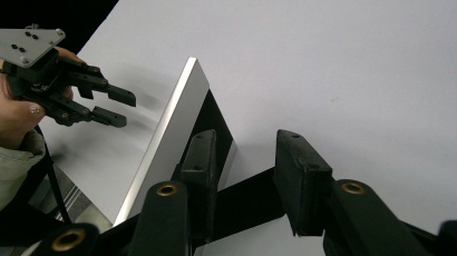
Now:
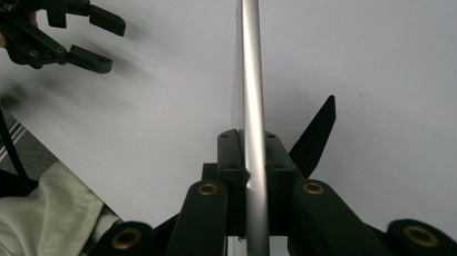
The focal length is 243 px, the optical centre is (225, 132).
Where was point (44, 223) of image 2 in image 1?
hidden
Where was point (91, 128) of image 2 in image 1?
[113, 168]
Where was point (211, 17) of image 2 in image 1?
[202, 64]
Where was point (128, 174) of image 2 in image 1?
hidden
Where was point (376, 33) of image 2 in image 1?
[340, 46]
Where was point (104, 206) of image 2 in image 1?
hidden
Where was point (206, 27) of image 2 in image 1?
hidden
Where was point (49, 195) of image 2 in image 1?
hidden
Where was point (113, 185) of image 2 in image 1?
hidden
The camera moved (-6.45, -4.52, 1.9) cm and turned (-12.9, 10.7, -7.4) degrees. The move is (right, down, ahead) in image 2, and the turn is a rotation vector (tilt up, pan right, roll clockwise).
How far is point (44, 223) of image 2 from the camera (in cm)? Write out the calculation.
In image 1: hidden, so can't triangulate
Depth by eye ~ 30.5 cm
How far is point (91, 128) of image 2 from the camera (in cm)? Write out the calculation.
In image 1: (113, 168)
Lens distortion: small
Without the rotation = (113, 168) rotated by (12.9, -10.7, 7.4) degrees = (52, 94)
Parallax in x = 52 - 91 = -39 px
Pixels from centre = 52 - 225 = -173 px
Depth = (focal length * move right - pixels from centre * move ahead) / parallax = (243 * (-6.45) - (-173) * 1.9) / (-39) = (-1567.35 - (-328.7)) / (-39) = -1238.65 / (-39) = 31.8 cm
